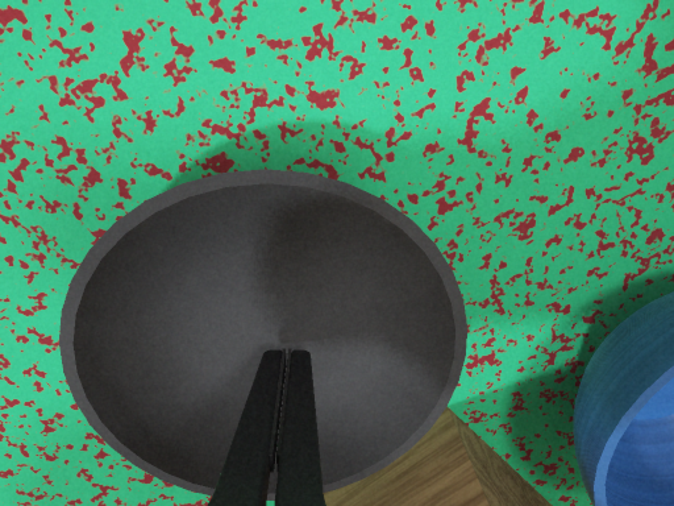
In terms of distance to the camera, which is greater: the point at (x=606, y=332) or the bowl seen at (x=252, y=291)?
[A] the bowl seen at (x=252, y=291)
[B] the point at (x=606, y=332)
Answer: B
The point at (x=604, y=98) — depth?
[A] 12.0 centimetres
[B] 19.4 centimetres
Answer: A
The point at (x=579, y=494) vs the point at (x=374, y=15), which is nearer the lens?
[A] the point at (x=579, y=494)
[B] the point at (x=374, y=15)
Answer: B
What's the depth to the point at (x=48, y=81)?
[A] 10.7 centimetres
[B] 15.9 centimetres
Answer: A
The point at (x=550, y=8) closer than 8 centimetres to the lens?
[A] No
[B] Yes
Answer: A
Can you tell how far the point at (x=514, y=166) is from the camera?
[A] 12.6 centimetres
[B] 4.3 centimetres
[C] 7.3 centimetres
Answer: A
